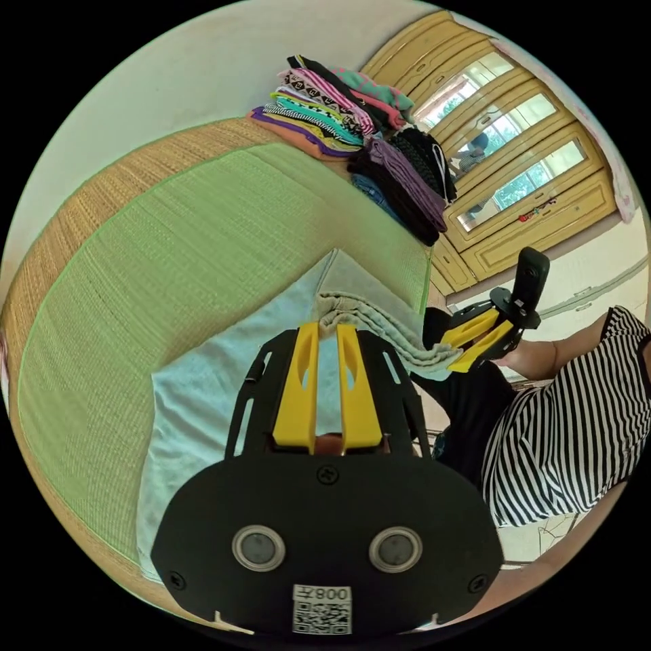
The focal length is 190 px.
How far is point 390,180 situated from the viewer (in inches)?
20.10

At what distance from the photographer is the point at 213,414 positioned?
21.4 cm

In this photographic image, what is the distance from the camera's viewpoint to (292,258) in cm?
35.1

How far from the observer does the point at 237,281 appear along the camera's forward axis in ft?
0.950

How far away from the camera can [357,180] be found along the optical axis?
54.7cm

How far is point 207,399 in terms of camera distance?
21.7 cm

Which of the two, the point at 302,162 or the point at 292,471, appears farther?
the point at 302,162

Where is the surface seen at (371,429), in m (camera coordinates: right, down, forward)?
(0.016, 0.036, 0.066)

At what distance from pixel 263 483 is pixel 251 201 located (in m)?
0.476

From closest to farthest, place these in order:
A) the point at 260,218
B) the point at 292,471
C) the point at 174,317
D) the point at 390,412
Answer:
the point at 292,471
the point at 390,412
the point at 174,317
the point at 260,218

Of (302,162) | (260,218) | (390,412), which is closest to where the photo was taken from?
(390,412)

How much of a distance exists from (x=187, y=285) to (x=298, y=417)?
0.296 m

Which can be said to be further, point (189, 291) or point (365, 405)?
point (189, 291)

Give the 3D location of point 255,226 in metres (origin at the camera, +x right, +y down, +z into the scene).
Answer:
(-0.149, -0.215, 0.332)

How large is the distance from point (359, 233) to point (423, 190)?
372 millimetres

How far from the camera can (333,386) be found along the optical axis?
0.303 m

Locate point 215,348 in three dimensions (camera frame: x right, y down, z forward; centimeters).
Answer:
(-16.1, 2.1, 24.3)

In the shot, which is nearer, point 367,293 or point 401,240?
point 367,293

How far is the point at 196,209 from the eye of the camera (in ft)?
0.916

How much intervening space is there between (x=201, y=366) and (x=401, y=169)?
794 millimetres

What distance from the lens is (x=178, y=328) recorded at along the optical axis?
0.226 meters

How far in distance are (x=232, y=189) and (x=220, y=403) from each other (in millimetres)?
444

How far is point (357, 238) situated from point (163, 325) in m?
0.466
